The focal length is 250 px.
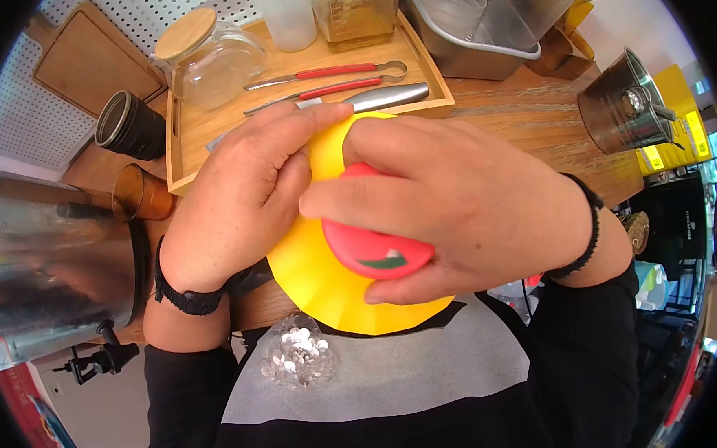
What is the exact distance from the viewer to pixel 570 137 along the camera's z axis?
0.30m

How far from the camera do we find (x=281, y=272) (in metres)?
0.16

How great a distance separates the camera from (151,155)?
26.3 centimetres

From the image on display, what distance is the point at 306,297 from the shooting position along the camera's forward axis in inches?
6.12

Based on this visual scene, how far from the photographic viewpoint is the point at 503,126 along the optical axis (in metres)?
0.30

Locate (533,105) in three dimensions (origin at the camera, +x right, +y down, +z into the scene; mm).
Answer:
(290, -197, 305)

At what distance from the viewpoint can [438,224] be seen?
3.62 inches

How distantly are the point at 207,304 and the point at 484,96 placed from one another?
16.39 inches

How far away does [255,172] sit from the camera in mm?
113

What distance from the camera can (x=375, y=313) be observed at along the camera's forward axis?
0.15 metres

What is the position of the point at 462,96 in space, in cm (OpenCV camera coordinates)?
(15.0, -18.4, 30.6)

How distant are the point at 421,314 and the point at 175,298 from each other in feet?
0.55

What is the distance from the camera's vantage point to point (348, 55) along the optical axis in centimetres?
30.0

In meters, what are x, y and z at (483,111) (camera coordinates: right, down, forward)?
(0.180, -0.162, 0.304)
